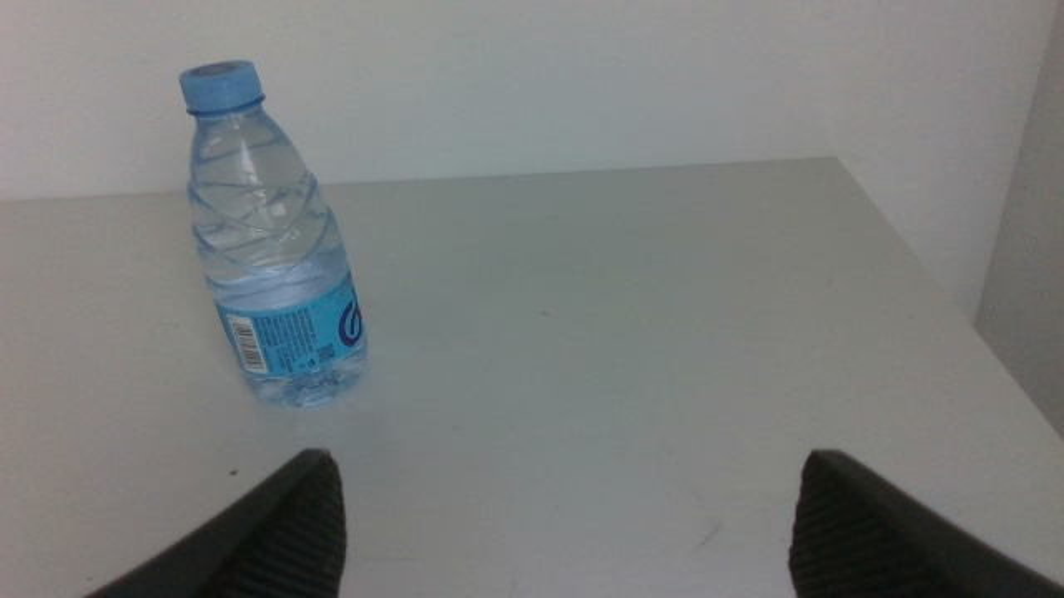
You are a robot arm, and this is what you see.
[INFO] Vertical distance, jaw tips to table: 14.2 cm.
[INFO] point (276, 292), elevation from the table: 7.0 cm.
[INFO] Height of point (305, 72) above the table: 10.7 cm.
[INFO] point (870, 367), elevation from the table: 0.0 cm.
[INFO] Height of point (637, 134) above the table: 3.6 cm.
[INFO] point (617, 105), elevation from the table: 6.2 cm.
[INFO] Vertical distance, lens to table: 23.0 cm.
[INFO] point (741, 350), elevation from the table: 0.0 cm.
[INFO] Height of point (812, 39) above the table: 10.1 cm.
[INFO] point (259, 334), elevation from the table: 4.9 cm.
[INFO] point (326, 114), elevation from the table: 7.3 cm.
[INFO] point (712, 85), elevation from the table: 7.2 cm.
